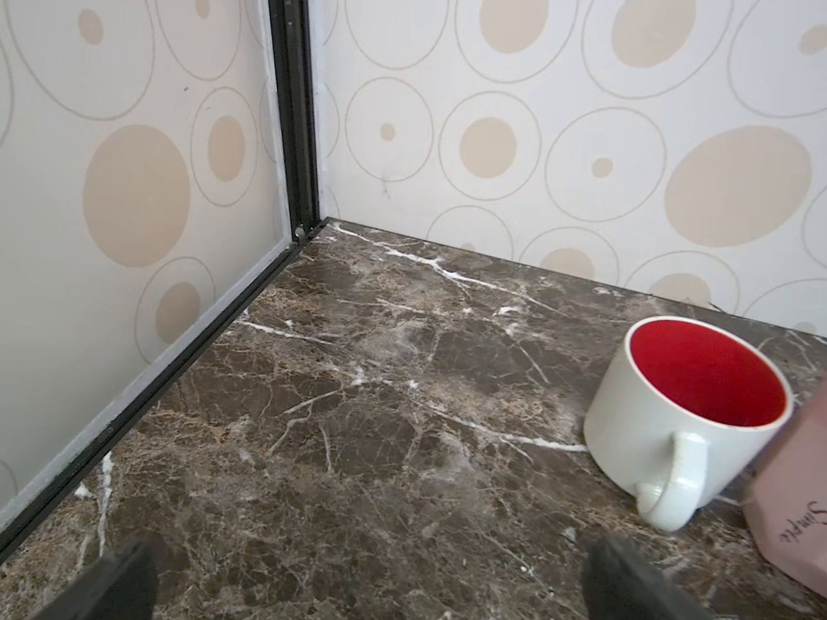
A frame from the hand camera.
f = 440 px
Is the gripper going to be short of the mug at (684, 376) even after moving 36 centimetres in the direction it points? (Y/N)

N

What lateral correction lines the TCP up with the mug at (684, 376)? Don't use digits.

twenty-one centimetres right

